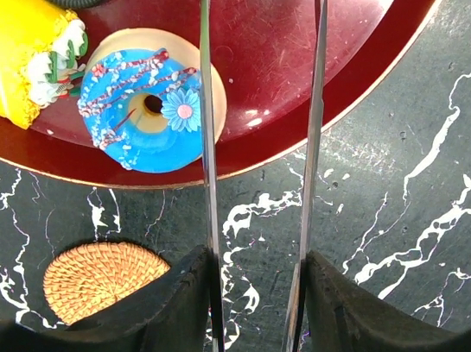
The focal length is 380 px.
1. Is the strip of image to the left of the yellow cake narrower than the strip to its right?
yes
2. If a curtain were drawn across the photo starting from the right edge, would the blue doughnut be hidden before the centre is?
no
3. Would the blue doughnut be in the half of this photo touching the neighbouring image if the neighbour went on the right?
no
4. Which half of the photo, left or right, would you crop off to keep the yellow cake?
right
